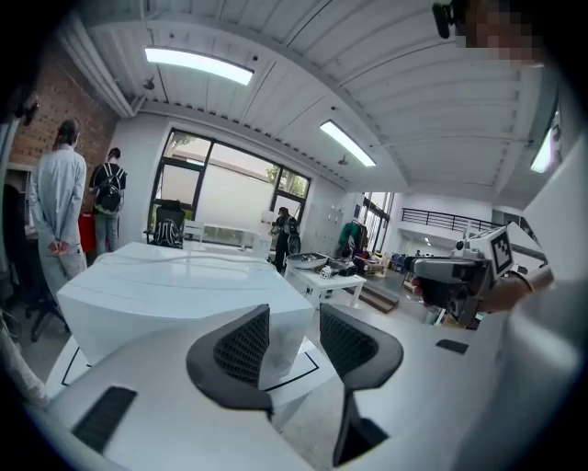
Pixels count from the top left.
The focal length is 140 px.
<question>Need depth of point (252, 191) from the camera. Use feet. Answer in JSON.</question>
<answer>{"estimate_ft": 10.2}</answer>
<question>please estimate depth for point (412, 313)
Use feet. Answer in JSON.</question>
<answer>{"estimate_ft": 7.3}</answer>
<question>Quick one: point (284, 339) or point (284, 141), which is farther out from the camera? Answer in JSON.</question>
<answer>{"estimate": "point (284, 141)"}</answer>
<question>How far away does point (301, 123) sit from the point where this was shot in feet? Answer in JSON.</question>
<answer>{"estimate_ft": 6.6}</answer>
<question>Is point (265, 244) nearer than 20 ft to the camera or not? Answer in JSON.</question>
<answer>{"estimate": true}</answer>
